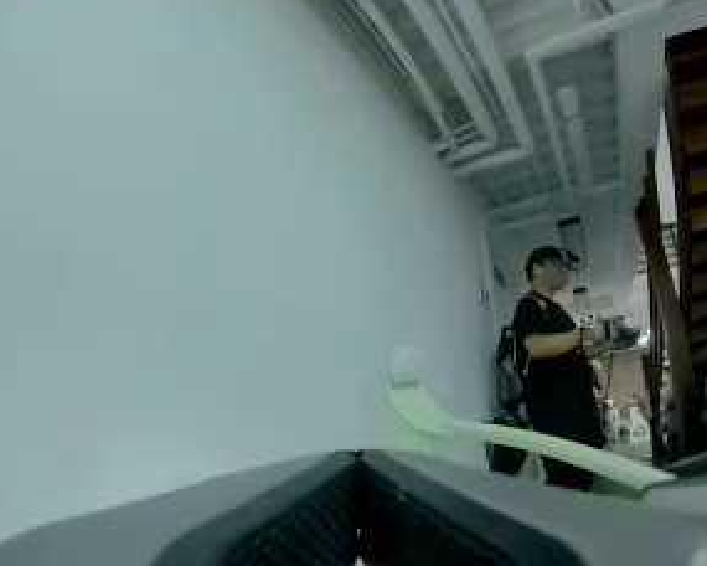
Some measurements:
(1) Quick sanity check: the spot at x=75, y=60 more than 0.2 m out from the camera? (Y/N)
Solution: Y
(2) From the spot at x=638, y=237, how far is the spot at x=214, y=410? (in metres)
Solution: They're about 4.16 m apart.
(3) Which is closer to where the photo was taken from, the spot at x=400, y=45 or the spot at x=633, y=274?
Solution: The spot at x=400, y=45 is closer to the camera.
